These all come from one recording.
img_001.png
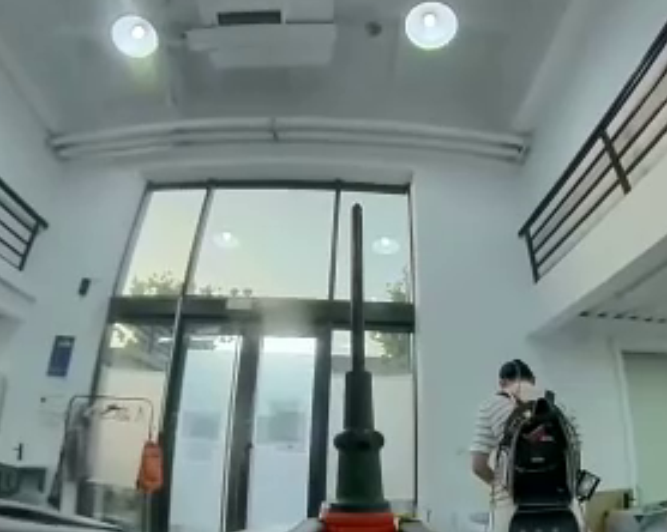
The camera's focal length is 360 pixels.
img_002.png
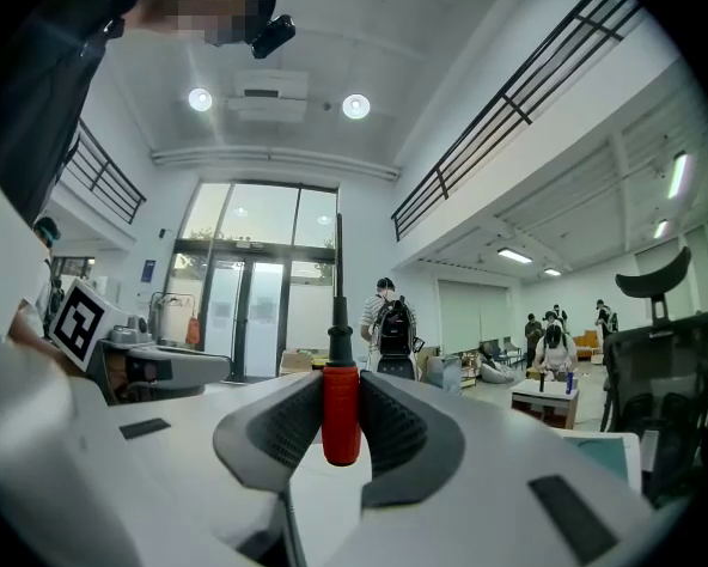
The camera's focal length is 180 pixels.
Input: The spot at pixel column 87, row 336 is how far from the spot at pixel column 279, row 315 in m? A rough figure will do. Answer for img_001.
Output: 2.2 m
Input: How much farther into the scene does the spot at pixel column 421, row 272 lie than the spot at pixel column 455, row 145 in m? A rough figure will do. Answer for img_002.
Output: 1.8 m
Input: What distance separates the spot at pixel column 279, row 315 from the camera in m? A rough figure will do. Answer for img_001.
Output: 3.8 m
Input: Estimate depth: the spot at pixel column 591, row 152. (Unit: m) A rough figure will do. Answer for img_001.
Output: 2.8 m
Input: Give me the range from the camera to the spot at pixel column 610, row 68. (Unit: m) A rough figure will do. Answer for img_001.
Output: 2.6 m
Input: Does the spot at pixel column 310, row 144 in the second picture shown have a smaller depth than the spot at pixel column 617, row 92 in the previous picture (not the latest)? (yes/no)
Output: no
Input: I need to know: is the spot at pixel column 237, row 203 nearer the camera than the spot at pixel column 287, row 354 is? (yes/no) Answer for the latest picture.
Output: no
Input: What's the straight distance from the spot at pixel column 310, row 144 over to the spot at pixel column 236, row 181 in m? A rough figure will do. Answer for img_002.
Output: 2.0 m
